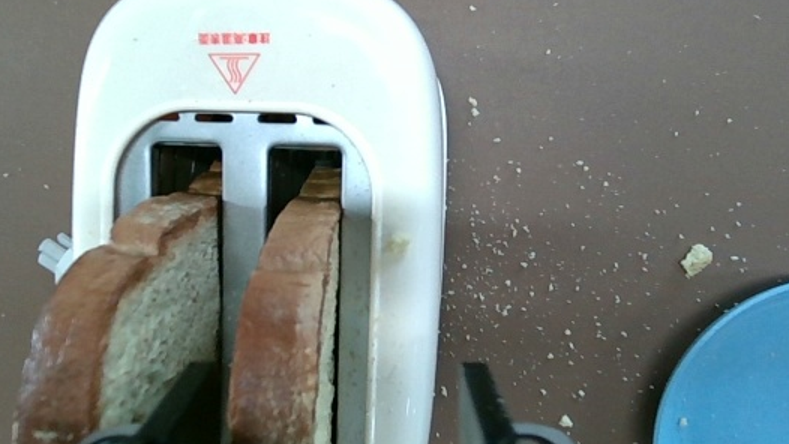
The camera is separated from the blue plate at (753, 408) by 0.33 meters.
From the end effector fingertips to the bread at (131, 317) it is 0.06 meters.
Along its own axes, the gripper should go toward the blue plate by 0.23 meters to the right and 0.09 meters down.
